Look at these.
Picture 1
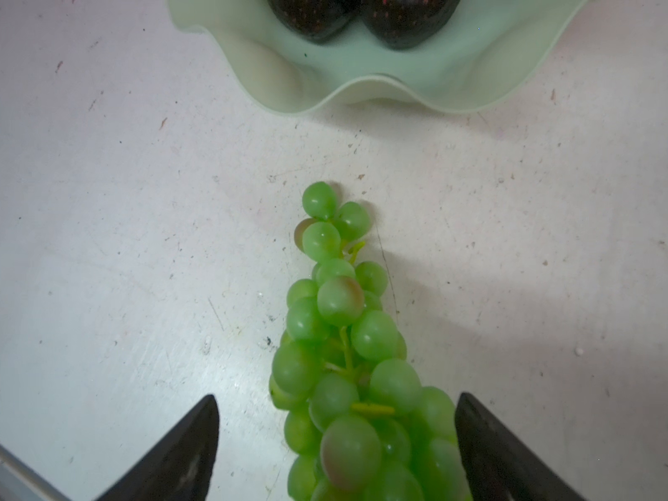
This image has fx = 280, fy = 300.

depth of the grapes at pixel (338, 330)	10.9 centimetres.
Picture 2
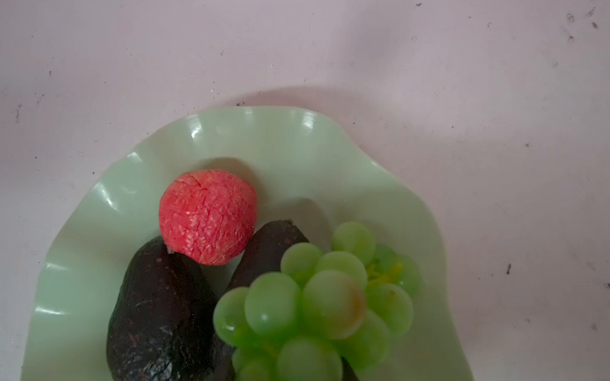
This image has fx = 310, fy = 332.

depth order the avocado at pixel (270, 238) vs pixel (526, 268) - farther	Pixel (526, 268).
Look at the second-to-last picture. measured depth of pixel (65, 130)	21.4 centimetres.
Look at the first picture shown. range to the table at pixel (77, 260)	18.9 centimetres.
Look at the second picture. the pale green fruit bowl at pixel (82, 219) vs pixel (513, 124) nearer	The pale green fruit bowl at pixel (82, 219).
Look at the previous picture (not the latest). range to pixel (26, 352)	18.3 centimetres.
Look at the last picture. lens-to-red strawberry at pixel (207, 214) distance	15.9 centimetres.
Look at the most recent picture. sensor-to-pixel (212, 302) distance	17.7 centimetres.
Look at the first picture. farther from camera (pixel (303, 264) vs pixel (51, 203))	Pixel (51, 203).
